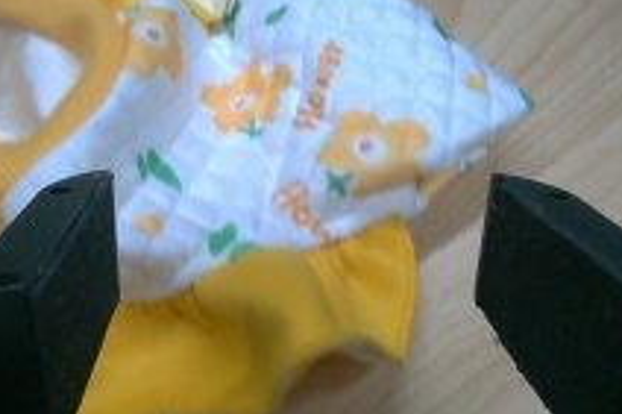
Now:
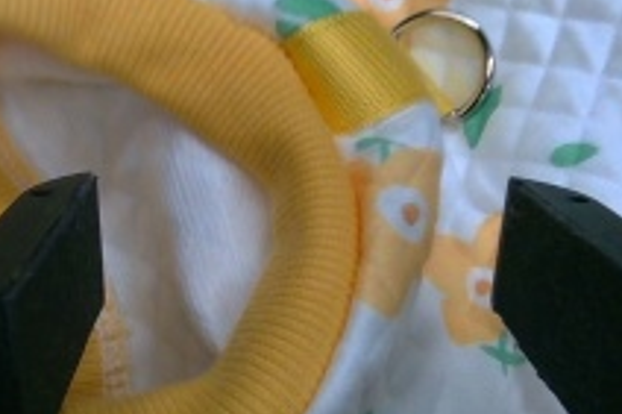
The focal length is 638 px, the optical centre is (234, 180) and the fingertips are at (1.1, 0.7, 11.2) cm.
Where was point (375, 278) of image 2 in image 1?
[131, 59]
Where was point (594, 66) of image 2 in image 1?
out of view
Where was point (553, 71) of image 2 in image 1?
out of view
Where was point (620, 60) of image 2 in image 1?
out of view
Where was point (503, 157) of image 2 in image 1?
[244, 33]
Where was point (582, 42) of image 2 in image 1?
out of view
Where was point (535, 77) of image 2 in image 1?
out of view
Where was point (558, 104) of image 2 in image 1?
out of view
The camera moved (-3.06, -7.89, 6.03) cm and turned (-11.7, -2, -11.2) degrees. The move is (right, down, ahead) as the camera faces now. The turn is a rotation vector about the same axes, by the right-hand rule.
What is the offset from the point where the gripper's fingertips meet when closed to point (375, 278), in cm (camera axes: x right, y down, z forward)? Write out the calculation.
In image 1: (131, 59)
Lens distortion: small
Without the rotation = (131, 59) rotated by (11.7, 2, 11.2) degrees = (188, -99)
Disparity in y = -99 − 278 = -377 px
Pixels from centre = -99 − 180 = -279 px
Depth = (focal length × move down − pixels from centre × move ahead) ÷ disparity = (638 × (-7.89) − (-279) × 6.03) ÷ (-377) = (-5033.82 − (-1682.37)) ÷ (-377) = -3351.45 ÷ (-377) = 8.9 cm
Right of the camera = (x − centre x) × depth ÷ focal length = (375 − 234) × 8.9 ÷ 638 = 2.0 cm
Down from the camera = (y − centre y) × depth ÷ focal length = (278 − 180) × 8.9 ÷ 638 = 1.4 cm
From the fingertips = (right, down, depth) − fingertips = (2.0, 1.4, 8.9) − (1.1, 0.7, 11.2) = (0.9, 0.7, -2.3) cm
Is that point where the fingertips would close? yes
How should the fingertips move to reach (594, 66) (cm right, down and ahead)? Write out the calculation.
In image 1: out of view, so can't triangulate
Depth ≈ 12.4 cm
Right of the camera = (x − centre x) × depth ÷ focal length = (594 − 234) × 12.4 ÷ 638 = 7.0 cm
Down from the camera = (y − centre y) × depth ÷ focal length = (66 − 180) × 12.4 ÷ 638 = -2.2 cm
From the fingertips = (right, down, depth) − fingertips = (7.0, -2.2, 12.4) − (1.1, 0.7, 11.2) = (5.9, -2.9, 1.2) cm
Is that point where the fingertips would close? no
